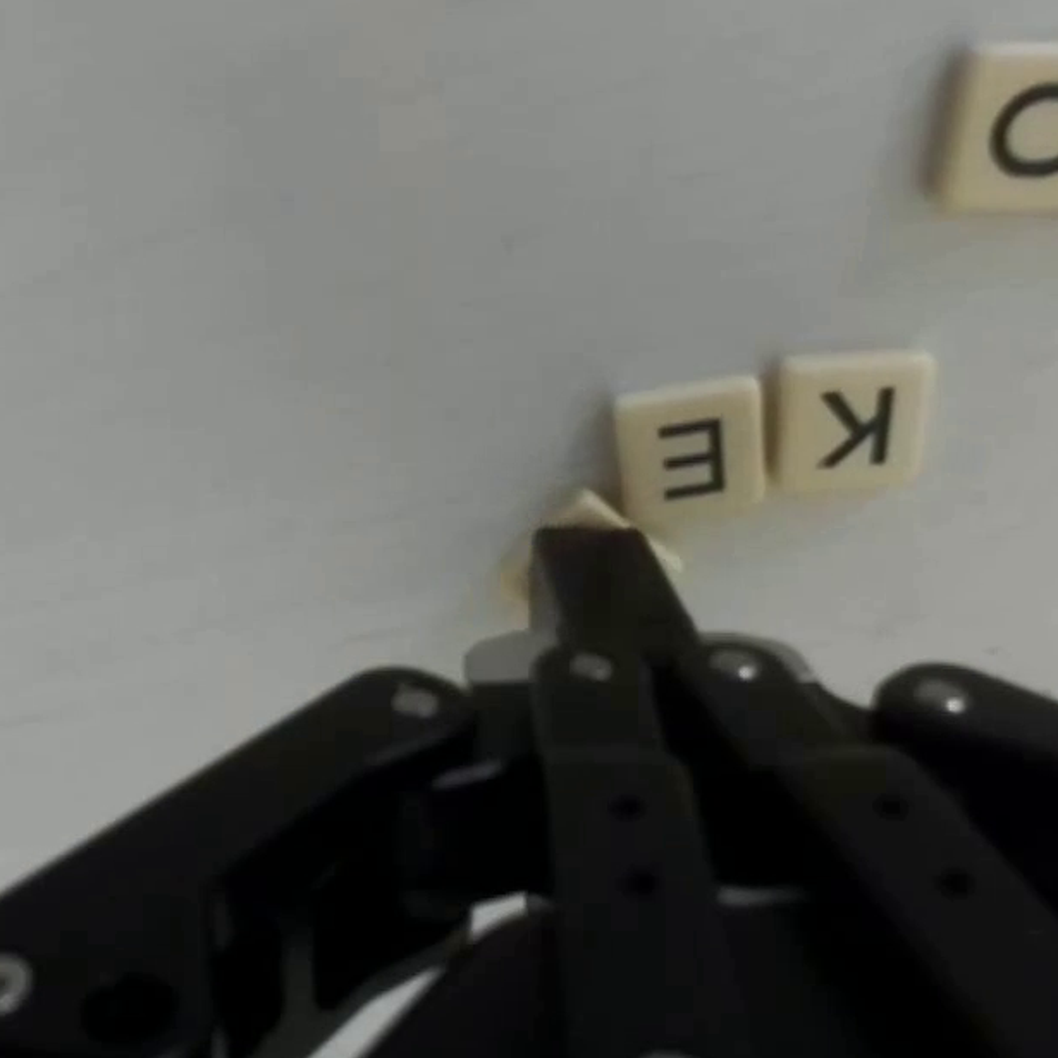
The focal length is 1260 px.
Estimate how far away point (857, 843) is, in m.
0.093
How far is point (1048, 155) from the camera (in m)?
0.145
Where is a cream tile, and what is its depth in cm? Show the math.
Location: (1039, 102)
Edge pixels: (1037, 43), (1037, 210)
Apparent size = 210 - 43 = 167 px
Actual size ≈ 1.9 cm
Distance = focal length × actual size / apparent size = 1260 × 1.9 / 167 = 14.3 cm
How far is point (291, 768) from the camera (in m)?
0.110
